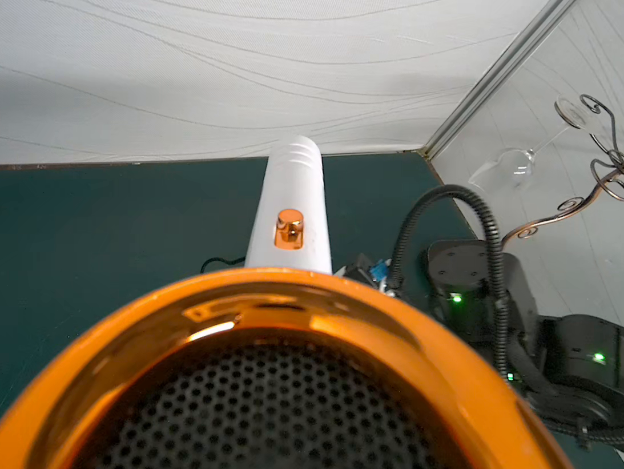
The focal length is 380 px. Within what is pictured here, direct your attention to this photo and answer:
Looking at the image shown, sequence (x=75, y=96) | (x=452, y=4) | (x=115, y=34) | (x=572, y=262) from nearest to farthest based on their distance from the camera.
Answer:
(x=115, y=34)
(x=75, y=96)
(x=452, y=4)
(x=572, y=262)

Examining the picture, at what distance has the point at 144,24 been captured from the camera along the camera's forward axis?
43.4cm

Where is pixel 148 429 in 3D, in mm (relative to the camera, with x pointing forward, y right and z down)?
(61, -26, 29)

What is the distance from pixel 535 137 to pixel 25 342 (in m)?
0.93

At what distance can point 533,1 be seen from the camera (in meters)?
0.72

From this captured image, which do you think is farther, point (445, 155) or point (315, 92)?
point (445, 155)

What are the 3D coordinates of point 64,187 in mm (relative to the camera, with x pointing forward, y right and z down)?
(545, -380, -67)

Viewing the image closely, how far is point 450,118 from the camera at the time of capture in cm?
94.5

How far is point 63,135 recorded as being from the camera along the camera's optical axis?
513mm

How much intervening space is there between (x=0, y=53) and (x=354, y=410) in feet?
1.71

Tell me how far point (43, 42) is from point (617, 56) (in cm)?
88.2

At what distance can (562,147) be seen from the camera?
786 mm

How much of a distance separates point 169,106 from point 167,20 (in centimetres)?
13.5

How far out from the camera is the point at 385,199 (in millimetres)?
836

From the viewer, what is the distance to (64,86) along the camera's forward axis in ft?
1.48

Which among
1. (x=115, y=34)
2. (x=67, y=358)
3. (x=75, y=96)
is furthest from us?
(x=75, y=96)

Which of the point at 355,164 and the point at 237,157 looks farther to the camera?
the point at 355,164

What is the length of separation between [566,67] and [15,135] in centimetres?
94.1

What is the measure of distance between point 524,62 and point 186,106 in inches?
27.07

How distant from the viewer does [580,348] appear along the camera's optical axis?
0.33 metres

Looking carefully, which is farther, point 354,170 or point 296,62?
point 354,170

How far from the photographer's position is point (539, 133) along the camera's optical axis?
814mm

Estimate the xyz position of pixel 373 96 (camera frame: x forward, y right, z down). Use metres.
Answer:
(0.757, 0.117, -0.256)
